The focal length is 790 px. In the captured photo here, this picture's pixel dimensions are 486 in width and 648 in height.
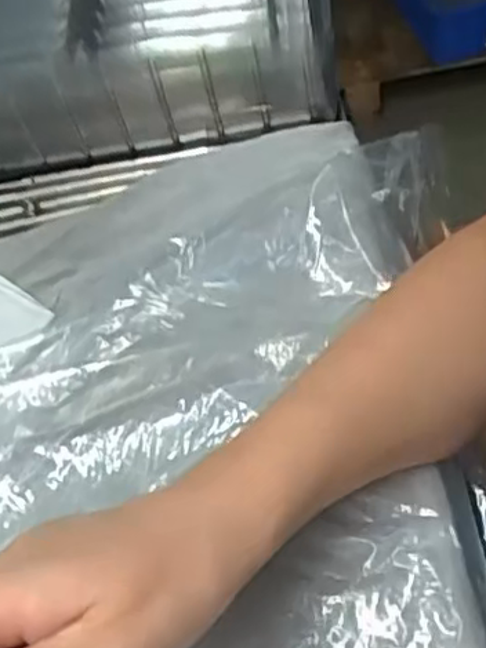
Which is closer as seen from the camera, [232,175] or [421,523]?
[421,523]

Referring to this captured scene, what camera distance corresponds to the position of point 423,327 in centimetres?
33.1

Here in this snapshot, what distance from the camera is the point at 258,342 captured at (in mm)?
400

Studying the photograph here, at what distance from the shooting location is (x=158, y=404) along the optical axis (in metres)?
0.398

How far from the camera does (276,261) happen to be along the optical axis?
0.438 m

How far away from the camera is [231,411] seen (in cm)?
38.9

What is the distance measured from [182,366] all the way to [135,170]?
167 mm

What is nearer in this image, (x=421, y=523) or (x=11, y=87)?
(x=421, y=523)

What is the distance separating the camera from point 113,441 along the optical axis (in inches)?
15.40

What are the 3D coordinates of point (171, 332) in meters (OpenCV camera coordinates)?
(-0.036, 0.006, 0.417)

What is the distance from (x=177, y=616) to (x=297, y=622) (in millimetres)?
105

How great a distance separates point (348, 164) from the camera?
17.70 inches

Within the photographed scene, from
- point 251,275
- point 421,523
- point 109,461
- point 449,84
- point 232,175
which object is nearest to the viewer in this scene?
point 421,523

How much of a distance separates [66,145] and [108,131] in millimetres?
29

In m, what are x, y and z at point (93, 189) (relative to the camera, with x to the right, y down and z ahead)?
(-0.091, -0.081, 0.513)

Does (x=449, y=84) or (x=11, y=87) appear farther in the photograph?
(x=449, y=84)

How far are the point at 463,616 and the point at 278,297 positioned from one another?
7.55 inches

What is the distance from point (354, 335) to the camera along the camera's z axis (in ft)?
1.051

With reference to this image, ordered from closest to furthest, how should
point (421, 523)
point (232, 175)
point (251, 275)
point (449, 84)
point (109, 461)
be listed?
1. point (421, 523)
2. point (109, 461)
3. point (251, 275)
4. point (232, 175)
5. point (449, 84)

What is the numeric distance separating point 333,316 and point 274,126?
0.156 meters

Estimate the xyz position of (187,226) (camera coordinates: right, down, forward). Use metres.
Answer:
(-0.031, -0.054, 0.468)

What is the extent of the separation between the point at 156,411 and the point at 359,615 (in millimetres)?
146

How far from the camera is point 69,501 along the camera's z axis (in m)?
0.384
